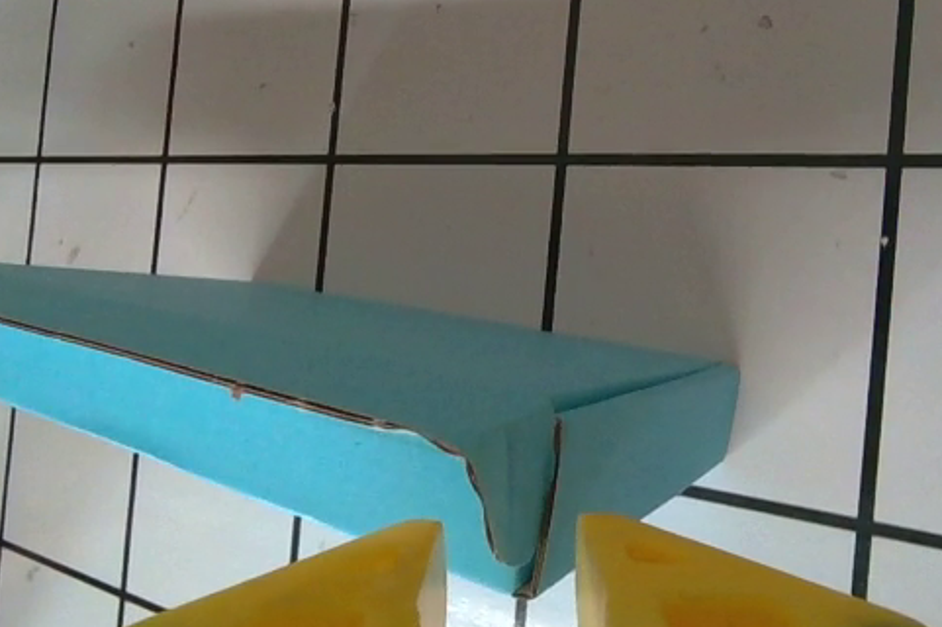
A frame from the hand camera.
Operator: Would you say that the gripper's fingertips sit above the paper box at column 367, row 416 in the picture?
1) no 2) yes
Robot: 1) no
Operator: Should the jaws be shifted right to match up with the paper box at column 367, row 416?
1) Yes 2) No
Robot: 2) No
